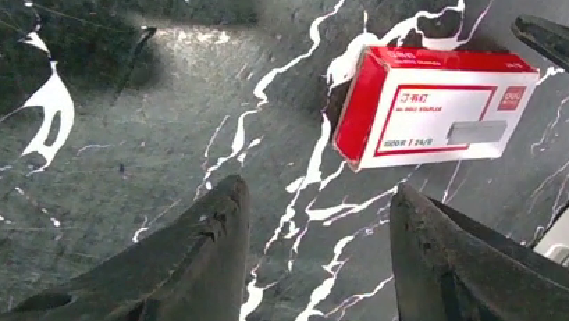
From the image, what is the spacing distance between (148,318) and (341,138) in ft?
0.45

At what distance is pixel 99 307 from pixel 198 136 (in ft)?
0.36

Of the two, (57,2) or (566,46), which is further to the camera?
(566,46)

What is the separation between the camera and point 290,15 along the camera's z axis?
0.550ft

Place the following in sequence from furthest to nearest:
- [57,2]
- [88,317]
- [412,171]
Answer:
1. [412,171]
2. [57,2]
3. [88,317]

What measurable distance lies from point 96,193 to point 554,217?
23.5cm

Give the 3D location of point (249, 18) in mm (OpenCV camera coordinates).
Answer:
(-9, -39, 163)

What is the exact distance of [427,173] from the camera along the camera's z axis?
23.9cm

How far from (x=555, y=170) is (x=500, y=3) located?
0.12 m

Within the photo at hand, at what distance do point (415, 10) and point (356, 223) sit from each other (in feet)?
0.30

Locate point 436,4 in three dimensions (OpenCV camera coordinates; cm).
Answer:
(4.9, -5.0, 18.6)

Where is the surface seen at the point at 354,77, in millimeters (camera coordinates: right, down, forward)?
(23, -27, 191)

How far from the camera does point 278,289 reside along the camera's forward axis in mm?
243

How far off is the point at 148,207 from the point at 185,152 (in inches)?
0.88

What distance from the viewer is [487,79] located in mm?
194

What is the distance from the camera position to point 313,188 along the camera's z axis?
215 mm

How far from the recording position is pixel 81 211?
180mm

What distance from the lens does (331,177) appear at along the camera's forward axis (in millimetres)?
216

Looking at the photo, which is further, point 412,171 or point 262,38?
point 412,171

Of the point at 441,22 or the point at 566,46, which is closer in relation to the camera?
the point at 566,46

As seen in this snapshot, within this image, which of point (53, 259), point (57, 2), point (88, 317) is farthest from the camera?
point (53, 259)

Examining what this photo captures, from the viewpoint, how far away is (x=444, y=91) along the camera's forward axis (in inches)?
7.43

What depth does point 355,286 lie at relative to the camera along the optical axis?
26.4cm
